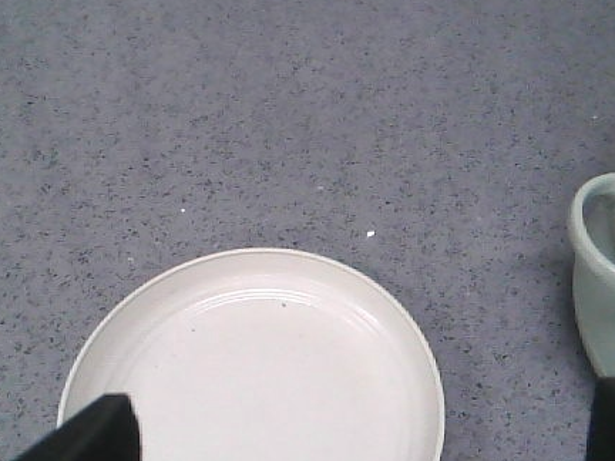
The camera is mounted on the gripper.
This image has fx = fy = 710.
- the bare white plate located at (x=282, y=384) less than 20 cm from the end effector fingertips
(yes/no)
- No
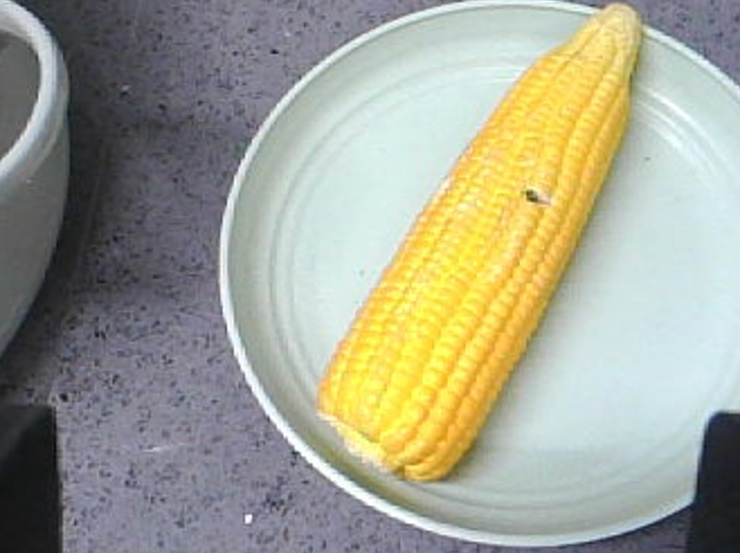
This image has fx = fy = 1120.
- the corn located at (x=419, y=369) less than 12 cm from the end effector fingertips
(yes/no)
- No
